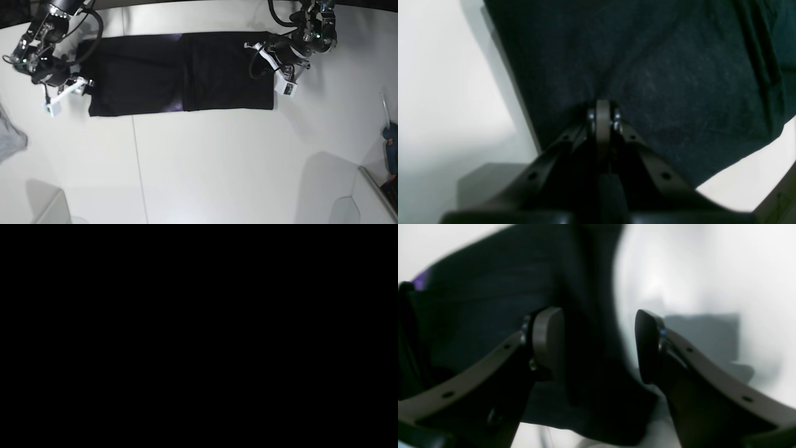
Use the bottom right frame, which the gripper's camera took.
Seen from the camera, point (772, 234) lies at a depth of 9.1 centimeters.
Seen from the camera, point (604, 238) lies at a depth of 11.1 centimeters.
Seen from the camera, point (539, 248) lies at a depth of 12.4 centimeters.
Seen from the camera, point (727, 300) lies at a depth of 10.6 centimeters.
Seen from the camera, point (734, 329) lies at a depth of 10.9 centimeters.
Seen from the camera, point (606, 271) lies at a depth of 11.4 centimeters.
